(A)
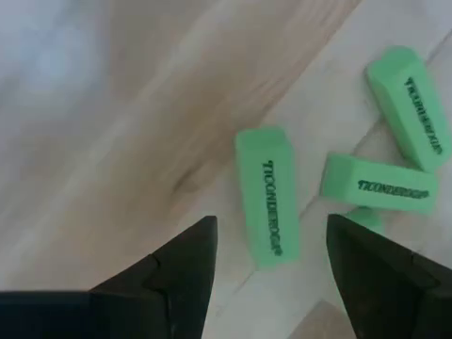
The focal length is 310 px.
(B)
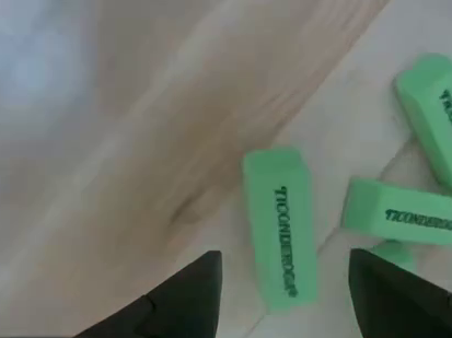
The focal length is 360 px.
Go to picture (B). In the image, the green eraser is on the right.
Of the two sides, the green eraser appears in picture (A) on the right.
